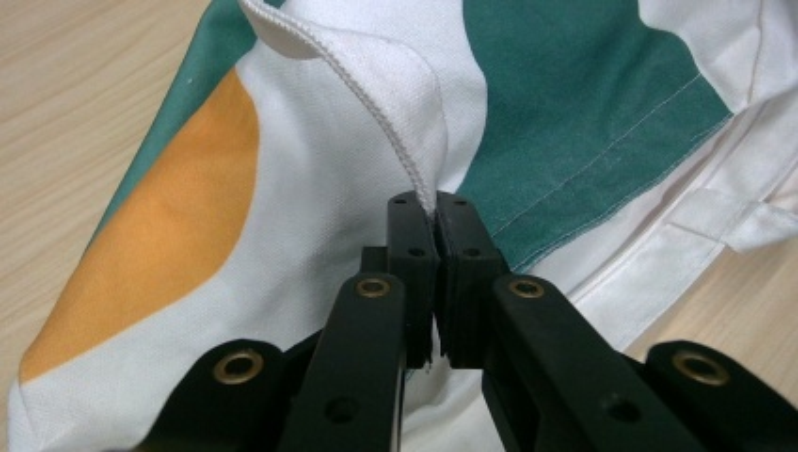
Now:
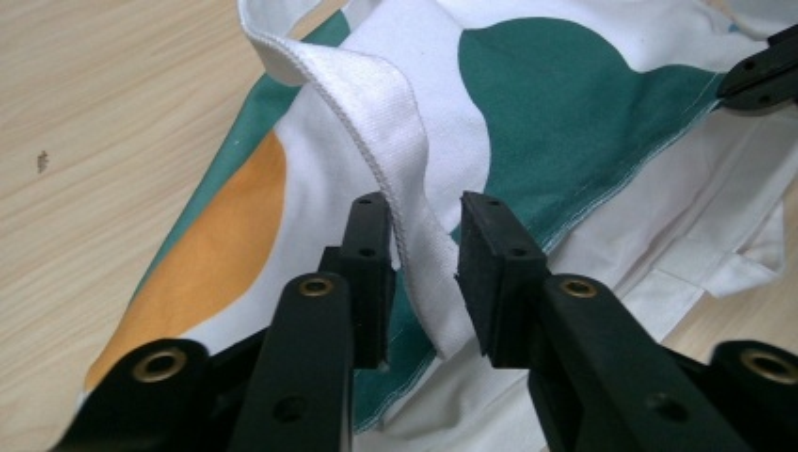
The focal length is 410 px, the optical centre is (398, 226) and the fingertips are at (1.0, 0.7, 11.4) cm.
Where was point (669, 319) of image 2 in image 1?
[683, 278]
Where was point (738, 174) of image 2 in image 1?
[767, 116]
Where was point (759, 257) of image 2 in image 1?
[790, 205]
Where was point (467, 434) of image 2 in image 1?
[451, 413]
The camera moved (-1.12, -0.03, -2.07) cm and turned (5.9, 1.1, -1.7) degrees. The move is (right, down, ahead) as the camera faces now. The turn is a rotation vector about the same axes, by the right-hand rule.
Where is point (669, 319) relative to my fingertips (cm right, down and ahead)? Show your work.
Match in image 1: (683, 278)
Lens distortion: small
Corrected for the turn = (683, 278) rotated by (-5.9, -1.1, 1.7) degrees = (675, 329)
Parallax in y = 329 - 319 = 10 px
Pixels from centre = 329 - 226 = 103 px
Depth = (focal length × move down - pixels from centre × move ahead) / parallax = (410 × (-0.03) - 103 × (-2.07)) / 10 = (-12.3 - (-213.21)) / 10 = 200.91 / 10 = 20.1 cm
Right of the camera = (x - centre x) × depth / focal length = (669 - 398) × 20.1 / 410 = 13.3 cm
Down from the camera = (y - centre y) × depth / focal length = (319 - 226) × 20.1 / 410 = 4.6 cm
Offset = (right, down, depth) - fingertips = (13.3, 4.6, 20.1) - (1.0, 0.7, 11.4) = (12.3, 3.9, 8.7) cm
Between the fingers? no
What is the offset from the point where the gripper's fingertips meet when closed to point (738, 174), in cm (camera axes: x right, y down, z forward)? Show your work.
Match in image 1: (767, 116)
Lens distortion: small, but the point shifts too little to triangulate reliably
Estimated depth ≈ 23.3 cm
Right of the camera ≈ 19.6 cm
Down from the camera ≈ -3.0 cm
Offset = (right, down, depth) - fingertips = (19.6, -3.0, 23.3) - (1.0, 0.7, 11.4) = (18.6, -3.7, 11.9) cm
Between the fingers? no
